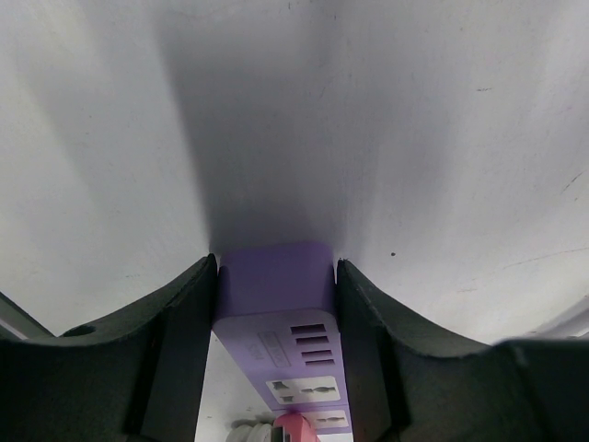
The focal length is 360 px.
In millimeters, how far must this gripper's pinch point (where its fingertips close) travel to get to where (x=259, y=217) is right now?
25

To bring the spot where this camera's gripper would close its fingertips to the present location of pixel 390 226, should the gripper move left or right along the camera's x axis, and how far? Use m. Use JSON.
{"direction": "right", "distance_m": 0.044}

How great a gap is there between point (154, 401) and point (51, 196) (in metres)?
0.089

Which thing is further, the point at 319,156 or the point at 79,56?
the point at 319,156

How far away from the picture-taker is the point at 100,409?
61mm

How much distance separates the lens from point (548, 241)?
147 millimetres

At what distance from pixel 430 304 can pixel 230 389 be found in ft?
0.522

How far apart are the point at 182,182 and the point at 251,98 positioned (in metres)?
0.040

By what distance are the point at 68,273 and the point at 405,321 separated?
14.8 centimetres

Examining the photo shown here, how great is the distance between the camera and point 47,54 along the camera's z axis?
0.093 m

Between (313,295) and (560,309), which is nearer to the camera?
(313,295)

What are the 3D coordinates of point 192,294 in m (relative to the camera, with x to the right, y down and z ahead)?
(-0.030, 0.021, 0.107)

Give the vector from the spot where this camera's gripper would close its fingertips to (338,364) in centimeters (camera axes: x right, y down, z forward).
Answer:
(2.5, 4.2, 0.4)

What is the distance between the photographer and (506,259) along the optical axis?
0.508 feet

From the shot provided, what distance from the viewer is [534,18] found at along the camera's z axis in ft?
0.290

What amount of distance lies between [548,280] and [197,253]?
16.1 cm

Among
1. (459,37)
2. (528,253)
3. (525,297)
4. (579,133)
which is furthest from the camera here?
(525,297)

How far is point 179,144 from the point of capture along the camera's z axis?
4.44 inches

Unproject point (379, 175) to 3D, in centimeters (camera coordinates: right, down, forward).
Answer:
(2.9, -1.6, 12.2)

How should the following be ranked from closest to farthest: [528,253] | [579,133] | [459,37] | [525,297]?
[459,37] → [579,133] → [528,253] → [525,297]

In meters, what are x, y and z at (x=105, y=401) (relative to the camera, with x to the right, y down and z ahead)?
(-0.032, 0.031, 0.061)

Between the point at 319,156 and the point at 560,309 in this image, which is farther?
the point at 560,309

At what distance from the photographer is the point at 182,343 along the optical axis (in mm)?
99

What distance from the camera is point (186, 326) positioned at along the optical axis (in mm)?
101

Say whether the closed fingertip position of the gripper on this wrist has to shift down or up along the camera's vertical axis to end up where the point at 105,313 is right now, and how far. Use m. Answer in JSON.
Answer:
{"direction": "down", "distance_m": 0.029}

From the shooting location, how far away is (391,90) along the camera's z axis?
0.332ft

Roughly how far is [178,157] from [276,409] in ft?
0.480
